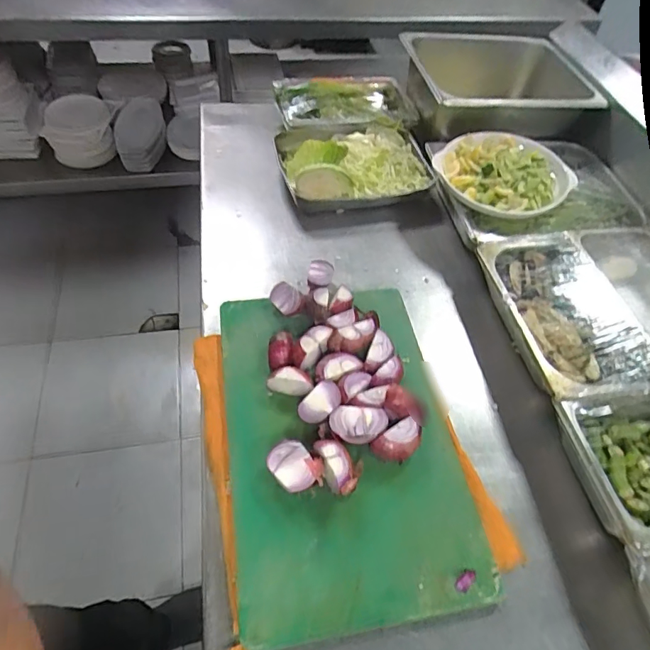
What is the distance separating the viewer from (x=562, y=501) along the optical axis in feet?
1.808

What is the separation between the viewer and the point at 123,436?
137.9 cm

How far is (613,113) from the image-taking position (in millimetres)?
896

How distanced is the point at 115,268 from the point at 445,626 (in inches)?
65.09

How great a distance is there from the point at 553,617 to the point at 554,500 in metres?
0.130

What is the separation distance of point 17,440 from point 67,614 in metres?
0.863

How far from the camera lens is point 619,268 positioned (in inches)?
28.30

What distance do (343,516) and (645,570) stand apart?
0.281 metres

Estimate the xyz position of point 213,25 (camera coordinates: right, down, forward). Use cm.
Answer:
(-31.3, -84.1, 133.0)

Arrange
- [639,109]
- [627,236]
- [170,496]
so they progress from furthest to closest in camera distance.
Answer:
1. [170,496]
2. [639,109]
3. [627,236]

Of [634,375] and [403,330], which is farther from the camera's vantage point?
[403,330]

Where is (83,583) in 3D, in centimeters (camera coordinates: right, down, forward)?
(-58.7, 62.8, 115.2)

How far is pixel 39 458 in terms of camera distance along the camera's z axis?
1340 mm

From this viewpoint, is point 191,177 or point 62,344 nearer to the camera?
point 62,344

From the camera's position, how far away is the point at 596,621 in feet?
1.645

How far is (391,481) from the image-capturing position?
1.691 feet

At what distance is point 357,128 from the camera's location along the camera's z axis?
0.908 metres

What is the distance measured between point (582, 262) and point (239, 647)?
0.624 metres

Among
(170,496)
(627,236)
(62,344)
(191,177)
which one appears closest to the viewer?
(627,236)

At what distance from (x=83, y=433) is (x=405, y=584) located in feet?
3.995

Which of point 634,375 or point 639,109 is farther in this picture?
point 639,109

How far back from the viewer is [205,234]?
2.389ft

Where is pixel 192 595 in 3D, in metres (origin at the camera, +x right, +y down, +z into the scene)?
(-0.317, 0.646, 1.134)
